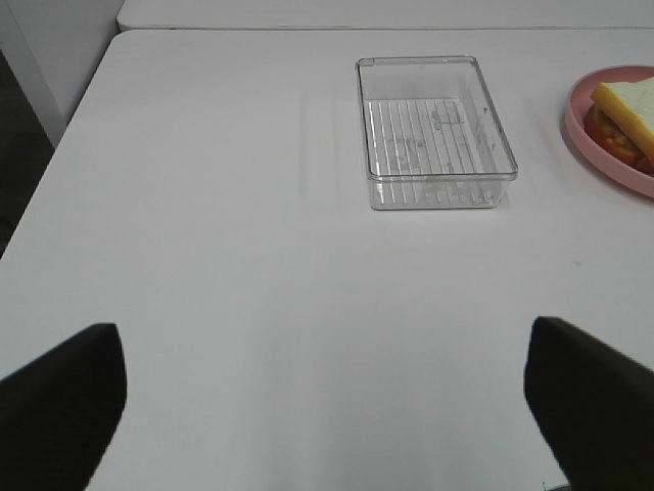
**Question:** Find which of the spot at (407,473) and the spot at (277,316) lies farther from the camera. Return JSON.
**Answer:** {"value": "spot at (277,316)"}

